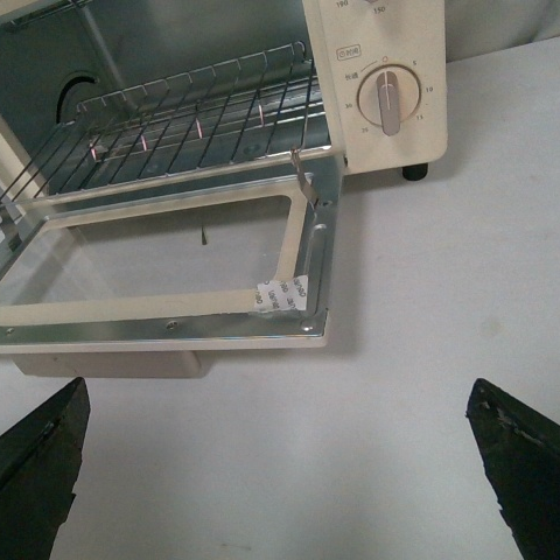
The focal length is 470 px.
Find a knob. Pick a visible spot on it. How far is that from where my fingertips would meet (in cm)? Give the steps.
Where the fingertips would meet: pixel (266, 389), depth: about 10.0 cm
Knob: pixel (387, 96), depth: about 26.7 cm
Ahead = object depth - fingertip depth = 26.7 - 10.0 = 16.7 cm
Right of the fingertips: about 8.3 cm
Down from the fingertips: about -13.2 cm
Straight-line distance = sqrt(ahead^2 + right^2 + down^2) = sqrt(16.7^2 + 8.3^2 + (-13.2)^2) = 22.8 cm
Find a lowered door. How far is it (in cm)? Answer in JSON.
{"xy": [138, 321], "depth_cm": 26.4}
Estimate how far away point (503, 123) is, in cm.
36.3
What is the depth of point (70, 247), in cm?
42.0
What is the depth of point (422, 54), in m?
0.26
